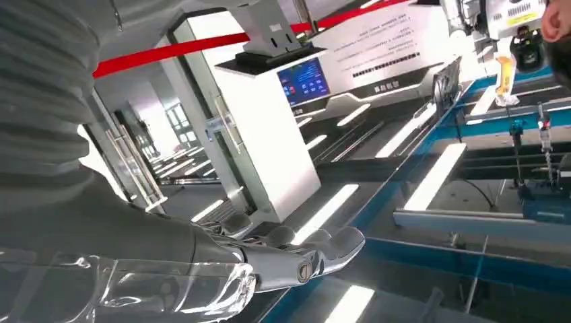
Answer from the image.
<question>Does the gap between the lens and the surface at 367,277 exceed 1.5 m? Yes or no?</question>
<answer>yes</answer>
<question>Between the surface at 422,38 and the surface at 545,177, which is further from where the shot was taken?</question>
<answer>surface at 422,38</answer>
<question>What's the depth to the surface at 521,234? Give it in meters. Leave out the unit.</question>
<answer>2.0</answer>
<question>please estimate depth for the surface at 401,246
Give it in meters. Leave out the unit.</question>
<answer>2.2</answer>
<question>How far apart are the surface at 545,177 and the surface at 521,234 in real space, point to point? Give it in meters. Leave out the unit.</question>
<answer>0.4</answer>
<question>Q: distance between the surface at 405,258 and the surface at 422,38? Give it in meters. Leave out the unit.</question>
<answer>4.7</answer>
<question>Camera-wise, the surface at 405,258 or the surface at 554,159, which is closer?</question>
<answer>surface at 554,159</answer>
